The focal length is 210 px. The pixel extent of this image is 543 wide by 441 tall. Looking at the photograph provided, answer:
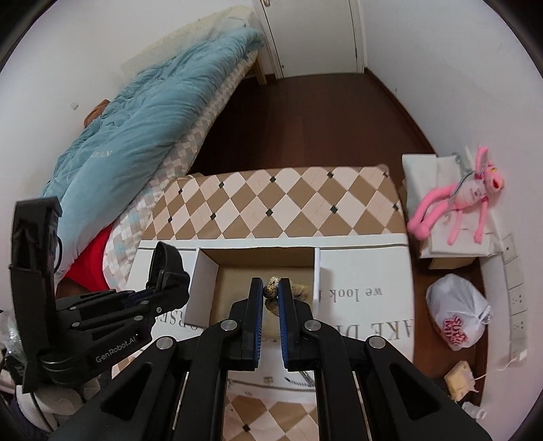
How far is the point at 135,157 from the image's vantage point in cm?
44.8

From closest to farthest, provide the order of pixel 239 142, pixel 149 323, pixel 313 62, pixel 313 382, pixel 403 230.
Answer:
pixel 149 323, pixel 313 382, pixel 403 230, pixel 239 142, pixel 313 62

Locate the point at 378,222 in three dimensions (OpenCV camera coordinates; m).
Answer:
(0.190, -0.015, 0.330)

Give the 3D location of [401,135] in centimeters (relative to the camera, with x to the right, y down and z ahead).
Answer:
(81.6, -59.3, 101.4)

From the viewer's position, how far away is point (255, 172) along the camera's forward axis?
455 mm

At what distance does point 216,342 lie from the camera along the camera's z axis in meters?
0.068

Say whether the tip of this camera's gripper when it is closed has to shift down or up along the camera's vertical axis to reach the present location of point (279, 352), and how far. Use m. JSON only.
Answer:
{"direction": "down", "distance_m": 0.141}

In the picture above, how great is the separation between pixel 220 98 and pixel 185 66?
723 millimetres

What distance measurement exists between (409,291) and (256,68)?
214.9 centimetres

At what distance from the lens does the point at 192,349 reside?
2.67 inches

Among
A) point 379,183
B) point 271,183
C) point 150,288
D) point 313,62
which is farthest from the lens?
point 313,62

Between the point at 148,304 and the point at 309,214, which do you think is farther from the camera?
the point at 309,214

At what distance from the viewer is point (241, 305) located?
0.102 meters

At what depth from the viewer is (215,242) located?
1.280 ft

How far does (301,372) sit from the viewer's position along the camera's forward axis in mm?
246

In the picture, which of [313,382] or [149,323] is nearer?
[149,323]

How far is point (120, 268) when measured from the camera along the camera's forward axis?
41.0 cm

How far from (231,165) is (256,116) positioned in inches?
20.97

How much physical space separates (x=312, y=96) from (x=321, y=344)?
70.42 inches

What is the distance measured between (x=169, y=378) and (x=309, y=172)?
422 mm

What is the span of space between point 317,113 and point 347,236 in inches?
49.77

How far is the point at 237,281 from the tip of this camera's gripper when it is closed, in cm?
22.2

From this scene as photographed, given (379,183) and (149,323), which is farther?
(379,183)

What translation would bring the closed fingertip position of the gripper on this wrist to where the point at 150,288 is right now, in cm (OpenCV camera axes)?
(-11.2, 1.7, 3.7)

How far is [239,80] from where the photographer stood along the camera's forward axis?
1012mm

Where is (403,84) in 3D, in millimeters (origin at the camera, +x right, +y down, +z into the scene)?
(884, -970, 915)

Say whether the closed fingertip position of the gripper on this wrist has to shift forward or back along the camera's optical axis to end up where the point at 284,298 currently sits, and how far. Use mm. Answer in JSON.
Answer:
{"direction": "back", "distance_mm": 28}
